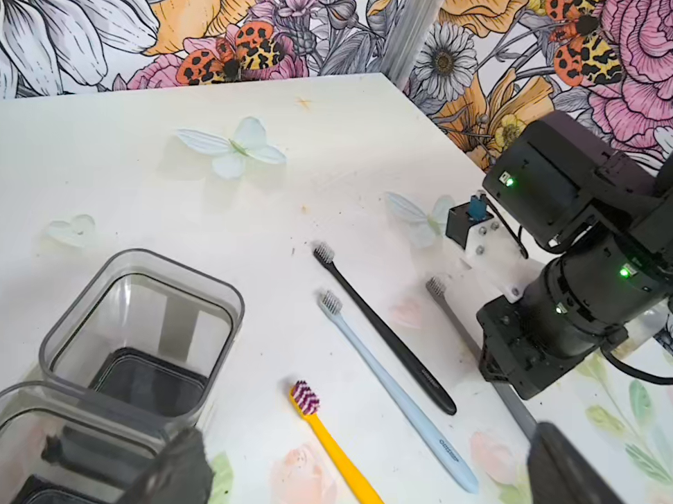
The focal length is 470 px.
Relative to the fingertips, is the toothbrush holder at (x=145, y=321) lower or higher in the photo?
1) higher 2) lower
1)
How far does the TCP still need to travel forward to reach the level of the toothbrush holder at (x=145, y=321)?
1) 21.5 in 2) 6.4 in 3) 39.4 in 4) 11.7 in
2)
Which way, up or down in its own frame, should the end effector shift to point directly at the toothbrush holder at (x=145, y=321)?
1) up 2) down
2)
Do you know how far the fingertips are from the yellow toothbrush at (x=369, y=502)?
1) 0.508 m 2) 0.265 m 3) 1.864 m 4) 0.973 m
2)
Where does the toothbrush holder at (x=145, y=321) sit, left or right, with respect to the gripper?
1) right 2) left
2)
